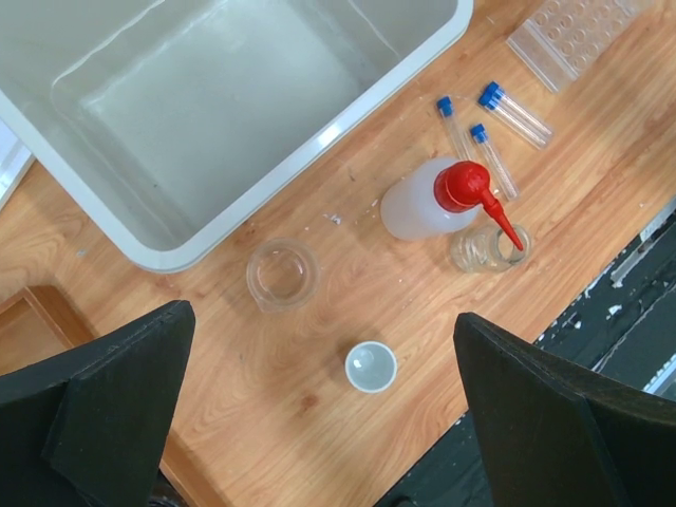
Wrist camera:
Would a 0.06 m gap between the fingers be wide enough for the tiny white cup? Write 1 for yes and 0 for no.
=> 1
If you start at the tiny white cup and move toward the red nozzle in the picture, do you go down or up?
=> up
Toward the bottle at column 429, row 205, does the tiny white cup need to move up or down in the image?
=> up
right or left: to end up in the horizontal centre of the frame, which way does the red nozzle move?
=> left
